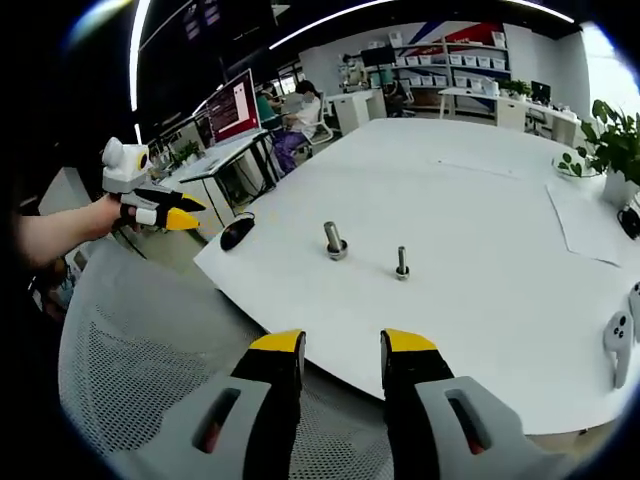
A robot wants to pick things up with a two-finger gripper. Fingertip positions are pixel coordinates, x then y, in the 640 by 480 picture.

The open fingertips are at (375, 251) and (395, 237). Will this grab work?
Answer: No

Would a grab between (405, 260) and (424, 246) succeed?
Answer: No

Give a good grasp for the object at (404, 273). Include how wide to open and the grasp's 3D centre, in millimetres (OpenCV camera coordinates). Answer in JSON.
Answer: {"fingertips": [[391, 259], [413, 269]], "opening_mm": 37, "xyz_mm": [94, 35, 285]}

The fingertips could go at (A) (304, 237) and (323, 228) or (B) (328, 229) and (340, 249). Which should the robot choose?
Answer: B

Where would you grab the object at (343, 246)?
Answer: [[320, 238], [347, 240]]

